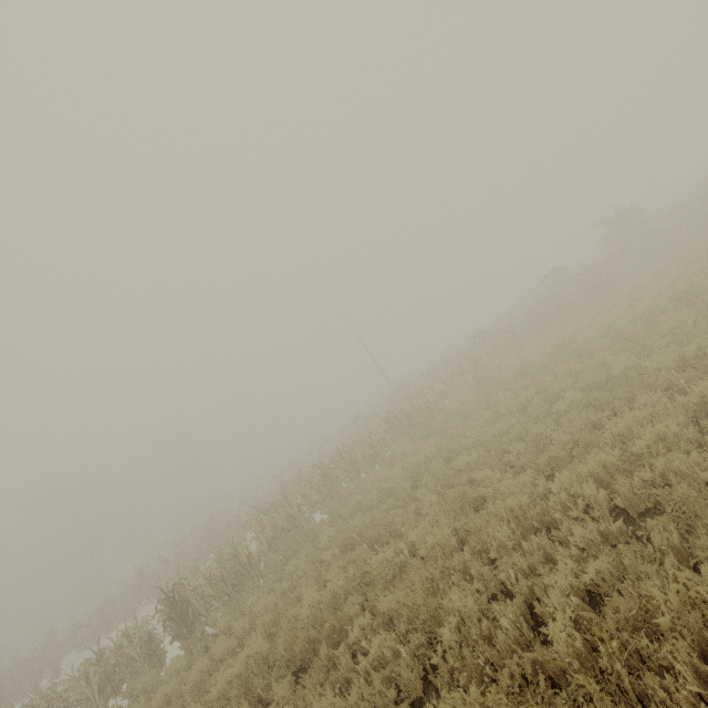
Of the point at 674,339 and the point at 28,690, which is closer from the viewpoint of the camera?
the point at 674,339

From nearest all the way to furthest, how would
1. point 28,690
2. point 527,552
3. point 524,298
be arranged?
point 527,552 → point 28,690 → point 524,298

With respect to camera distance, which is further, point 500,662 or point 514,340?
point 514,340

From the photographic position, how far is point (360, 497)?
11.9 meters

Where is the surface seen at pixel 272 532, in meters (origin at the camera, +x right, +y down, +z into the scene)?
(-2.82, 6.20, 12.28)

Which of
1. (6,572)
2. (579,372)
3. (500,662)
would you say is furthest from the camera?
(6,572)

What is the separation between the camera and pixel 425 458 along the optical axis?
11031 millimetres

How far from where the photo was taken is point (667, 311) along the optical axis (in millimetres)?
9586

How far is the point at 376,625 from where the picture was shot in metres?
5.59

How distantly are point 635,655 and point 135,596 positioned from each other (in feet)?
100

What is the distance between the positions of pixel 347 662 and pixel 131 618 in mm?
22576

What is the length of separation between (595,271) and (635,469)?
16049 mm

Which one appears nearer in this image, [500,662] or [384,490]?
[500,662]

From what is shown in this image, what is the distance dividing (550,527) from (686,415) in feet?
8.84

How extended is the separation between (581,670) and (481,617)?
1.22 meters

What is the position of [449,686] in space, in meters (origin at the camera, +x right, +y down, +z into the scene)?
(1.08, 3.75, 3.99)

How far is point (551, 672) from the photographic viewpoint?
3248 millimetres

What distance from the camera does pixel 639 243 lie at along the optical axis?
1819 centimetres

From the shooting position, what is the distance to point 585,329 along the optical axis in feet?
42.8

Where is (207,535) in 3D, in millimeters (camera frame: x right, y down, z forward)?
(-9892, 12281, 23891)

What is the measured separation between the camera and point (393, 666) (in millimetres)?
4277
